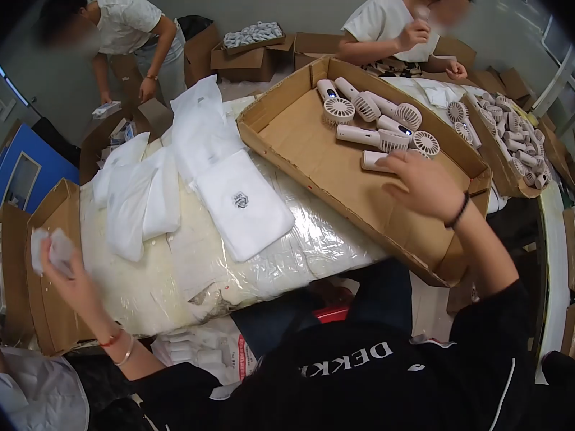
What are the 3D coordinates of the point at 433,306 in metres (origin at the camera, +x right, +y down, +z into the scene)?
(0.808, 0.489, 0.945)

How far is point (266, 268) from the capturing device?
0.349m

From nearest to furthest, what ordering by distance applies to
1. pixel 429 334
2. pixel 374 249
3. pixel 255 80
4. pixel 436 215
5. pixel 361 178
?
pixel 436 215
pixel 374 249
pixel 361 178
pixel 429 334
pixel 255 80

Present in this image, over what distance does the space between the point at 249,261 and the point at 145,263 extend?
0.702 ft

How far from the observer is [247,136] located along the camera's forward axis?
372 mm

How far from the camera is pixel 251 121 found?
387 millimetres

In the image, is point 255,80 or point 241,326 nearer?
point 241,326

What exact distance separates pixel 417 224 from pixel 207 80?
0.557m

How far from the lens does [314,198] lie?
0.380 m

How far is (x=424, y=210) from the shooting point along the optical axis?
235 millimetres

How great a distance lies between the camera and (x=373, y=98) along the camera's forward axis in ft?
1.328

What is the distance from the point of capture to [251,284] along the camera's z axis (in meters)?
0.339

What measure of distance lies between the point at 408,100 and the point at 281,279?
1.463 feet

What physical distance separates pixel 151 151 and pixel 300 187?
38.7 cm

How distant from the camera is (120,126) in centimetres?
94.3

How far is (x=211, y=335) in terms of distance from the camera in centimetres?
89.6

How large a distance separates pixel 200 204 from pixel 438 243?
44.6cm

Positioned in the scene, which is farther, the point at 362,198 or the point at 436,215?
the point at 362,198

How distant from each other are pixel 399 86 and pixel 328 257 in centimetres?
52.1

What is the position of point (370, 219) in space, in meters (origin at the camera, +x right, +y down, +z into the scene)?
(0.140, 0.006, 0.357)

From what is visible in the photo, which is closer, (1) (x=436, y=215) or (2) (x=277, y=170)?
(1) (x=436, y=215)

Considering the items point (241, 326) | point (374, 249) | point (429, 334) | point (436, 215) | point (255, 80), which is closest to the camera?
point (436, 215)

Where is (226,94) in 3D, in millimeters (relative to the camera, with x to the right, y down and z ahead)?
(-531, -1067, 1670)
